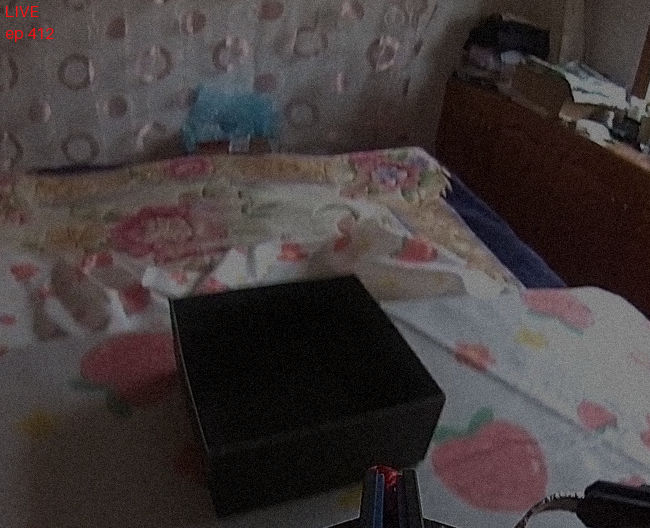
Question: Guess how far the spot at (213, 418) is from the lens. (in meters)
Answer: 0.29

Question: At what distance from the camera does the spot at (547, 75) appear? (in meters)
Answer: 1.66

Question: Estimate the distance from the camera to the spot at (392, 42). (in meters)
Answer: 2.03

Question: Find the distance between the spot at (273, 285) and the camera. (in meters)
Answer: 0.33

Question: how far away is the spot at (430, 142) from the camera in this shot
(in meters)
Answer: 2.37

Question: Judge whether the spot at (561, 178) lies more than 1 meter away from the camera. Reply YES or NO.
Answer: YES.

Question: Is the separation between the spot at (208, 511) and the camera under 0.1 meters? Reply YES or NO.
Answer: NO.

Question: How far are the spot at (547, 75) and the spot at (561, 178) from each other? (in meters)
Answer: 0.40

